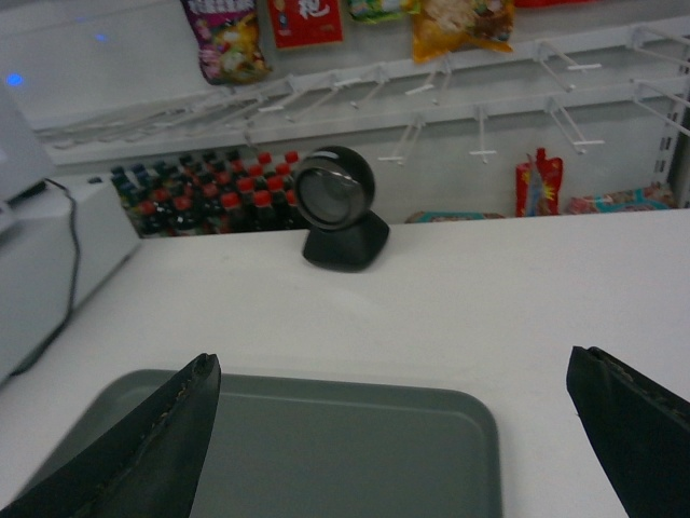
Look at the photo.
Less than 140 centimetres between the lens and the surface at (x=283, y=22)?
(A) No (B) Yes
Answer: B
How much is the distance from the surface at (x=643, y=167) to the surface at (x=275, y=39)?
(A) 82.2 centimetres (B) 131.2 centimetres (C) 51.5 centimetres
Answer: A
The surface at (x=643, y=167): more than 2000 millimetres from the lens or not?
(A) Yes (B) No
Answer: B
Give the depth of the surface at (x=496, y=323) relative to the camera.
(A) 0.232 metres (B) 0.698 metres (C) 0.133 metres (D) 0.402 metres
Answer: D
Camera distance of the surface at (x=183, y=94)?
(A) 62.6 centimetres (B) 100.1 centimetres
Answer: B
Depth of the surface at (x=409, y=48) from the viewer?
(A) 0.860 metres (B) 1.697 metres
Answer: A
